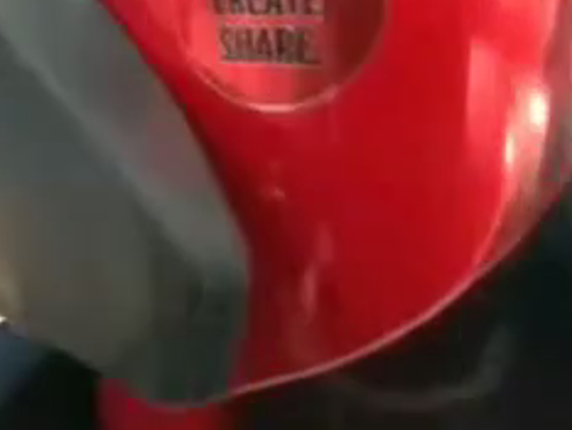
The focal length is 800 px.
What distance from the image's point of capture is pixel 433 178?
2.49 inches

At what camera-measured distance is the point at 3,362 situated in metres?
0.08

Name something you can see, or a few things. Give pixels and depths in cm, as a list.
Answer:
- red can (416, 79): 6.2 cm

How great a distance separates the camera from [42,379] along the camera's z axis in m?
0.08

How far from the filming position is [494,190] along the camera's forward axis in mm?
64

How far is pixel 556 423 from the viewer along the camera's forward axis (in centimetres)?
7.1

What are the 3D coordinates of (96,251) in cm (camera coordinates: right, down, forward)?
(-1.6, 0.3, 6.7)

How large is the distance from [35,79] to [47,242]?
0.048ft

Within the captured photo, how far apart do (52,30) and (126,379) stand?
31mm

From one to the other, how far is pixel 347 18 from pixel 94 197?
2.6 centimetres

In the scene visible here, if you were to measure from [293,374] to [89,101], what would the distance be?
0.096 ft

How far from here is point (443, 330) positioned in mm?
67

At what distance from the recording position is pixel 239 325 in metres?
0.06

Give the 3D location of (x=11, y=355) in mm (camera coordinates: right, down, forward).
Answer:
(-27, 14, 78)

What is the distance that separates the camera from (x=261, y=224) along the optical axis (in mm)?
67
